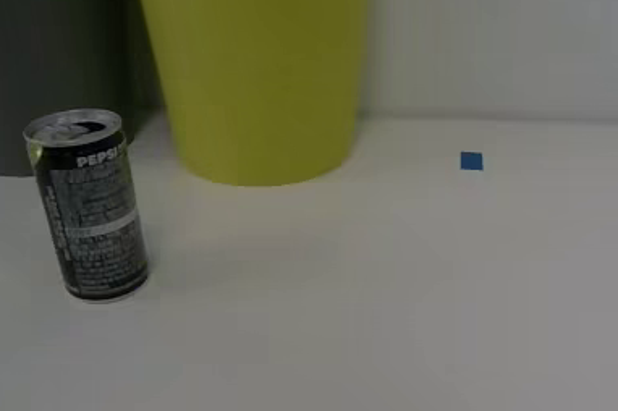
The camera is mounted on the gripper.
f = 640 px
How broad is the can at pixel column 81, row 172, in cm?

Width-wise, the can at pixel column 81, row 172 comes in at 4.8 centimeters.

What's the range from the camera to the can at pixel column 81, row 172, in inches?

The can at pixel column 81, row 172 lies at roughly 13.3 inches from the camera.

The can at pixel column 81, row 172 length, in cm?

The length of the can at pixel column 81, row 172 is about 11.2 centimeters.

